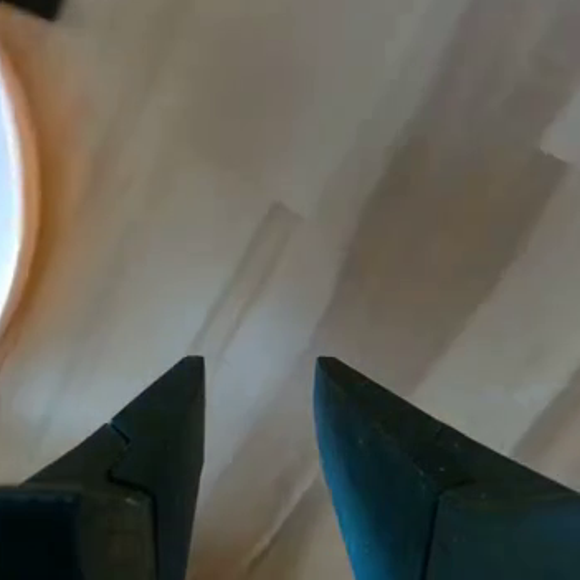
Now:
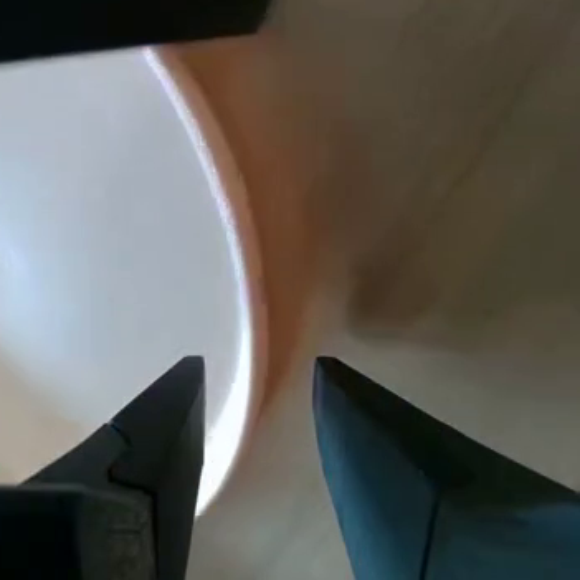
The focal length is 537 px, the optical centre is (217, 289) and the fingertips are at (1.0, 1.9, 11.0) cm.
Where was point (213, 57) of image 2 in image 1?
[22, 42]
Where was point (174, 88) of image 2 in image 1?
out of view
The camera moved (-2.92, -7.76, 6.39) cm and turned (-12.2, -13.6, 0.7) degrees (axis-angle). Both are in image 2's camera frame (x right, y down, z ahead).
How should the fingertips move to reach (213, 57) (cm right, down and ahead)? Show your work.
Same point in image 1: (22, 42)
Lens distortion: small
Without the rotation = (22, 42) rotated by (12.2, 13.6, -0.7) degrees = (138, -91)
Disparity in y = -91 - 57 = -148 px
Pixels from centre = -91 - 289 = -380 px
Depth = (focal length * move down - pixels from centre * move ahead) / disparity = (537 * (-7.76) - (-380) * 6.39) / (-148) = (-4167.12 - (-2428.2)) / (-148) = -1738.92 / (-148) = 11.7 cm
Right of the camera = (x - centre x) * depth / focal length = (213 - 217) * 11.7 / 537 = -0.1 cm
Down from the camera = (y - centre y) * depth / focal length = (57 - 289) * 11.7 / 537 = -5.1 cm
Offset = (right, down, depth) - fingertips = (-0.1, -5.1, 11.7) - (1.0, 1.9, 11.0) = (-1.1, -7.0, 0.7) cm
Would closing now pinch that exact spot? no
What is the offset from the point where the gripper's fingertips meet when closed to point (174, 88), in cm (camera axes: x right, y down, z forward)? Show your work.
Same point in image 1: out of view, so can't triangulate
Depth by eye ~ 11.0 cm
Right of the camera = (x - centre x) * depth / focal length = (174 - 217) * 11.0 / 537 = -0.9 cm
Down from the camera = (y - centre y) * depth / focal length = (88 - 289) * 11.0 / 537 = -4.1 cm
Offset = (right, down, depth) - fingertips = (-0.9, -4.1, 11.0) - (1.0, 1.9, 11.0) = (-1.9, -6.0, 0.0) cm
Would closing now pinch that exact spot? no
